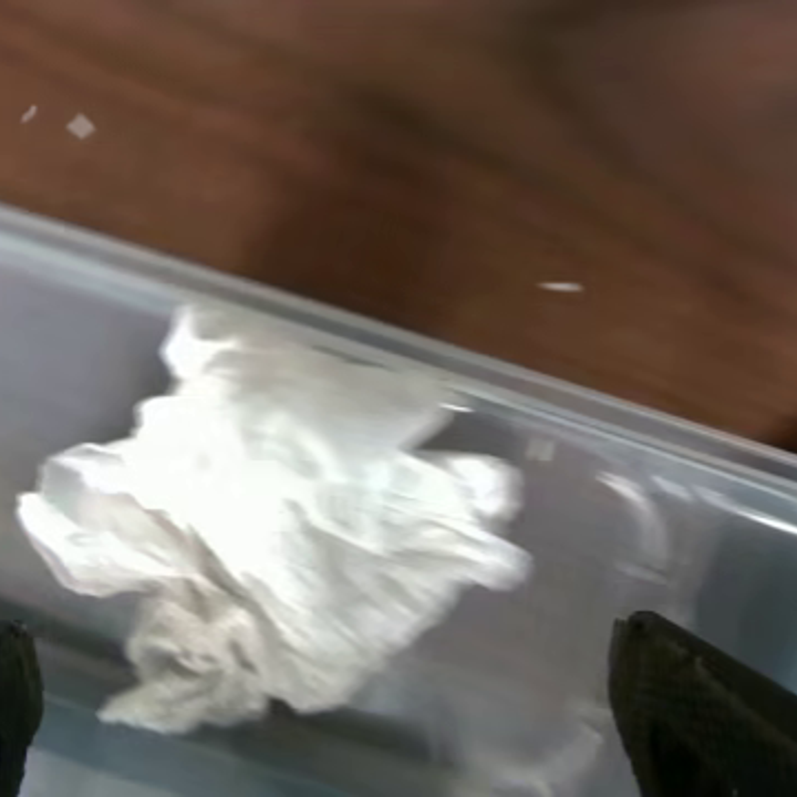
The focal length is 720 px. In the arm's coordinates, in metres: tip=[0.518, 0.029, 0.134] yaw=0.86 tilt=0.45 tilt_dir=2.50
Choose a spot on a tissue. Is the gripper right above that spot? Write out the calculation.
Tissue: pixel (299, 539)
Going straight down, the gripper lands at: (324, 520)
Offset right in the picture ≈ -0.007 m
Offset up in the picture ≈ -0.006 m
Picture right, in the arm's axes = (cos(yaw), sin(yaw)) = (cos(0.86), sin(0.86)) = (0.652, 0.758)
Picture up, in the arm's axes = (-sin(yaw), cos(yaw)) = (-0.758, 0.652)
Move = offset right · picture right + offset up · picture up = -0.007 · (0.652, 0.758) + (-0.006) · (-0.758, 0.652) = (0.000, -0.009) m
Goal = tip + move = (0.518, 0.029) + (0.000, -0.009) = (0.518, 0.020) m
Length of the move = √(0.000² + (-0.009)²) = 0.009 m
Lined up (within 0.02 m)? 0.009 < 0.02, so yes
